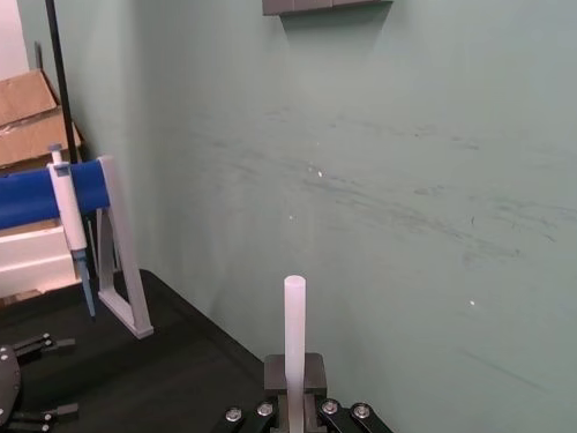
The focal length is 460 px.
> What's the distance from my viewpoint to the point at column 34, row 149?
It's roughly 159.1cm from the lens.
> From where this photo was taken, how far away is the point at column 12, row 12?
Its depth is about 220.9cm.
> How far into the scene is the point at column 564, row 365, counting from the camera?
61.4cm from the camera.
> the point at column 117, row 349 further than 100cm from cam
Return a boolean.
false
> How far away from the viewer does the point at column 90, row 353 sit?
Somewhere near 66.1cm.
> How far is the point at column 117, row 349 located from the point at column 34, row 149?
Best guess: 121.7cm.
